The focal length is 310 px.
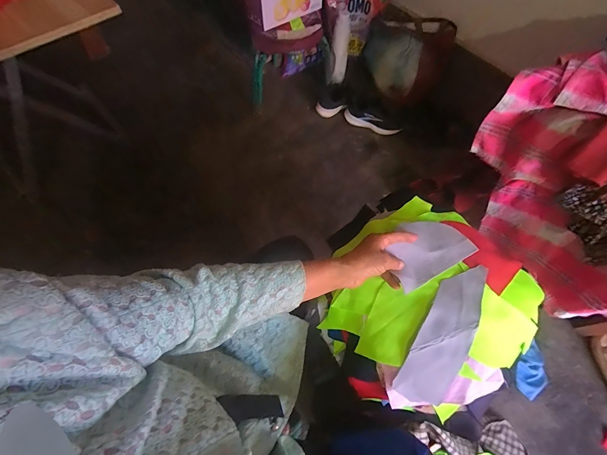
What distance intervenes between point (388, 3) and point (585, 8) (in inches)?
22.56

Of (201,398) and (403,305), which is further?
(403,305)

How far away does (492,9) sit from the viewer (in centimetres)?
98.7

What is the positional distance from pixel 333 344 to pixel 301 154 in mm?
800

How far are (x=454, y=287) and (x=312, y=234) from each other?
0.588m

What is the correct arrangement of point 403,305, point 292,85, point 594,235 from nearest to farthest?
1. point 403,305
2. point 594,235
3. point 292,85

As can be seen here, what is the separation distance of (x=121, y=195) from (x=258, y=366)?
3.088 ft

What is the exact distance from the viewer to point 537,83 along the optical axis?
62.1 cm

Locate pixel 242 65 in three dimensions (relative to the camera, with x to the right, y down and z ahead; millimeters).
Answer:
(-270, -713, 1344)

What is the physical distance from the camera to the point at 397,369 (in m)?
0.460

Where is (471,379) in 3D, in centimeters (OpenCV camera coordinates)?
(24.2, 21.9, 44.2)

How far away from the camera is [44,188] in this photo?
101.5cm

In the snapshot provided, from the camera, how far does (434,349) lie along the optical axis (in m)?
0.451

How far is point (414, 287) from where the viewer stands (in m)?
0.478

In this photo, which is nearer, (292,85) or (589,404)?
(589,404)

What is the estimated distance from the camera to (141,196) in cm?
115.0

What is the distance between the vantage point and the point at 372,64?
1161 millimetres

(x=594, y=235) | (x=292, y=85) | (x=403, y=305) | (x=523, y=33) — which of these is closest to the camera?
(x=403, y=305)

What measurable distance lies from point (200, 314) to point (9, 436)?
193 mm

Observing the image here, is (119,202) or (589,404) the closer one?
(589,404)

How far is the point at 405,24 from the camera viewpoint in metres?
1.105

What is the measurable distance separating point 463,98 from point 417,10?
354mm

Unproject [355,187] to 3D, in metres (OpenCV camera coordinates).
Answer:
(0.192, -0.146, 1.119)
